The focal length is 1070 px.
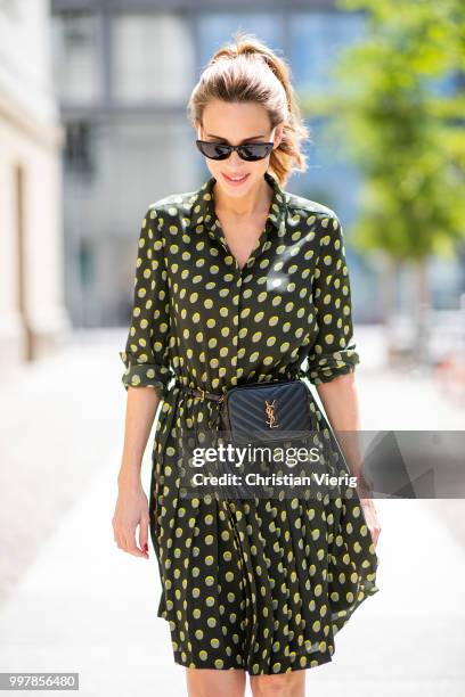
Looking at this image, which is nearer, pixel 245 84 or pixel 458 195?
pixel 245 84

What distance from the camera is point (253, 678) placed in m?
2.24

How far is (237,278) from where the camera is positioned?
224 cm

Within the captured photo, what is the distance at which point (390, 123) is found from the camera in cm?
1741

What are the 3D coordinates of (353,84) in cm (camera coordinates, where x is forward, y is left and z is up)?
(1742, -197, 429)

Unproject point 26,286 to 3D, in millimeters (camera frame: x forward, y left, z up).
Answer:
(19859, 3810, 1150)

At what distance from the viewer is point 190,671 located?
2.22 m

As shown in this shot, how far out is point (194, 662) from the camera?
7.21 feet

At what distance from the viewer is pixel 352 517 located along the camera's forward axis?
233 centimetres

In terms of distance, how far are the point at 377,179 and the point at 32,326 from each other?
6713 millimetres

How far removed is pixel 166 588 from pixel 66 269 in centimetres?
3580

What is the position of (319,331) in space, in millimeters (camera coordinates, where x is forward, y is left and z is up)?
(2359, -192, 36)

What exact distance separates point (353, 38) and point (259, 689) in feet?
120

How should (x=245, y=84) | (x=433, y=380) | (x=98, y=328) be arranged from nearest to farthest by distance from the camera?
(x=245, y=84) < (x=433, y=380) < (x=98, y=328)

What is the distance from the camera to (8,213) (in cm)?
1838

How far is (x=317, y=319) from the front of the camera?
2.36 meters

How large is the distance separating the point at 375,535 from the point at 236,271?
672 mm

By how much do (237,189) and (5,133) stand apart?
16.8m

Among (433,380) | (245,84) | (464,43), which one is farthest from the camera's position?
(433,380)

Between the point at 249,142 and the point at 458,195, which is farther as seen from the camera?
the point at 458,195

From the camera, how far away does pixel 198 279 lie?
7.37 ft

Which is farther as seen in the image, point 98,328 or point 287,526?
point 98,328

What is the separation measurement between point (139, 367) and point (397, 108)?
15660 millimetres
